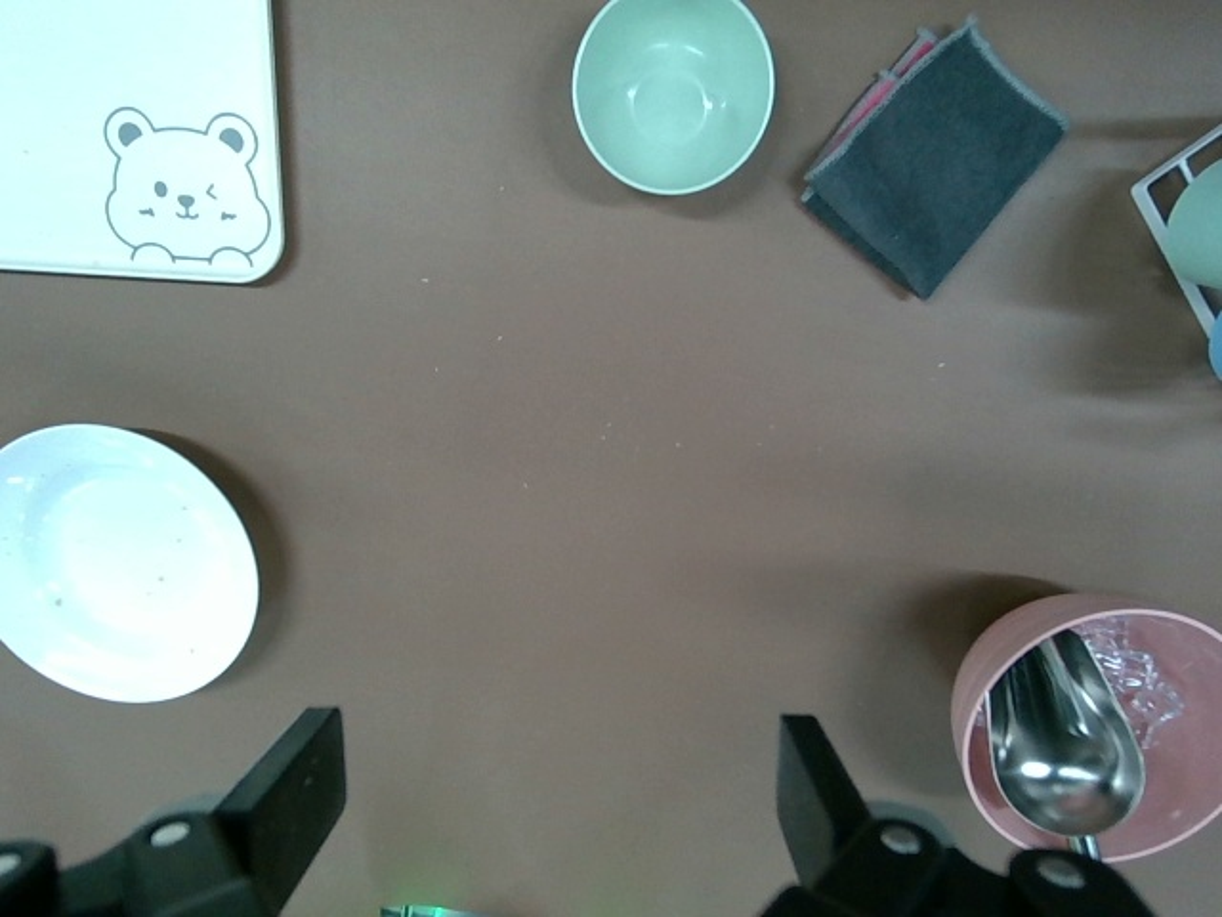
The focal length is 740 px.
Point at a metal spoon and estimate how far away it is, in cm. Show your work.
Location: (1066, 753)
Endpoints: (1002, 787), (1126, 720)
Apparent size = sqrt((1126 - 1002)^2 + (787 - 720)^2) = 141 px
True size ≈ 9.7 cm
Depth = focal length * true size / apparent size = 740 * 9.7 / 141 = 50.9 cm
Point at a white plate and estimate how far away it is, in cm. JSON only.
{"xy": [128, 577], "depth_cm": 58.4}
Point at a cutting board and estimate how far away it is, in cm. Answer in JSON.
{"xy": [138, 104], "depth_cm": 49.6}
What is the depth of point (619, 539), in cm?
57.0
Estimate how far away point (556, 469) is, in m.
0.557
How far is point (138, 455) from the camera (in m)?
0.542
